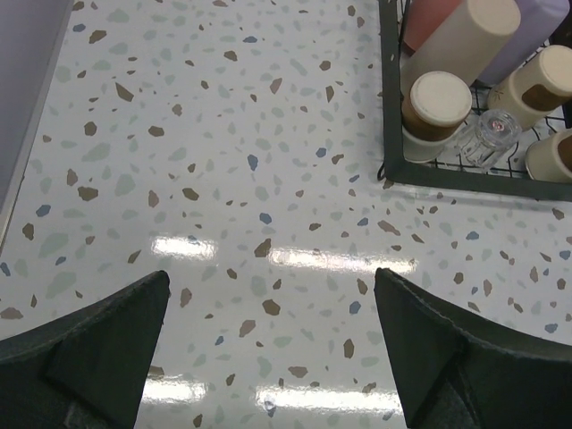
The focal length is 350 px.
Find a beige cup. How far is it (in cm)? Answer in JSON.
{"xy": [549, 156], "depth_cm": 42.4}
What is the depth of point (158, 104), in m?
0.434
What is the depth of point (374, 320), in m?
0.401
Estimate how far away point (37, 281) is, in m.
0.361
